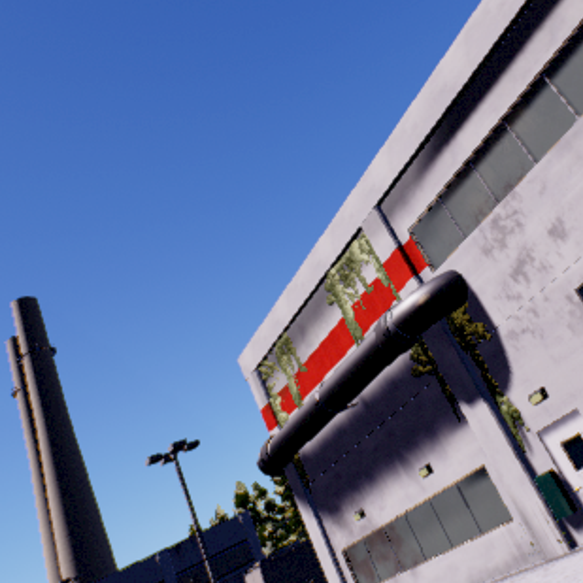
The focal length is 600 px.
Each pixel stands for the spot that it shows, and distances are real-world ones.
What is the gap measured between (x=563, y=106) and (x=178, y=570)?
190 ft

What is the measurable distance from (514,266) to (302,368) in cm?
1104

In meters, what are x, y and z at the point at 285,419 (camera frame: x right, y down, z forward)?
(0.00, 4.85, 25.05)

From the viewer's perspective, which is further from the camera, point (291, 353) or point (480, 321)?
point (291, 353)

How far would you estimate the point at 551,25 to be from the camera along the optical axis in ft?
38.1

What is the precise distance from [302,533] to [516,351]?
1964 inches

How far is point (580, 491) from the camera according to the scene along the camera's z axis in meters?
13.7

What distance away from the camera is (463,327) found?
15.7 meters

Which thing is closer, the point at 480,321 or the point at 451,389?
the point at 480,321

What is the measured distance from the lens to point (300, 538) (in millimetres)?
58972

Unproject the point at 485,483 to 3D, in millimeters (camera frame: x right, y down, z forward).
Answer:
(5274, 5056, 16382)

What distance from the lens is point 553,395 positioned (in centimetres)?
1368

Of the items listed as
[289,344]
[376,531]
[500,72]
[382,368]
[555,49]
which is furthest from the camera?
[289,344]

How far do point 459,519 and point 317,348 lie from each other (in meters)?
7.43

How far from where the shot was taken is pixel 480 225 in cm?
1453

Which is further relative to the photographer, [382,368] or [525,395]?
[382,368]

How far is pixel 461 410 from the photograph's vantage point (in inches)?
648

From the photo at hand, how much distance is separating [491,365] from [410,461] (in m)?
5.04

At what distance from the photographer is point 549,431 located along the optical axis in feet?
46.2

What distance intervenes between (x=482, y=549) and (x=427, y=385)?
4459 mm

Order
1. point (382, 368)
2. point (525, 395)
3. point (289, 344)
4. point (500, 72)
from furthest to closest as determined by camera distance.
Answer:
point (289, 344)
point (382, 368)
point (525, 395)
point (500, 72)

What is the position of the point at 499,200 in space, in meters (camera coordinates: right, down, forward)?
(5.09, -2.21, 14.01)

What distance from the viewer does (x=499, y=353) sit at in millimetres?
14867
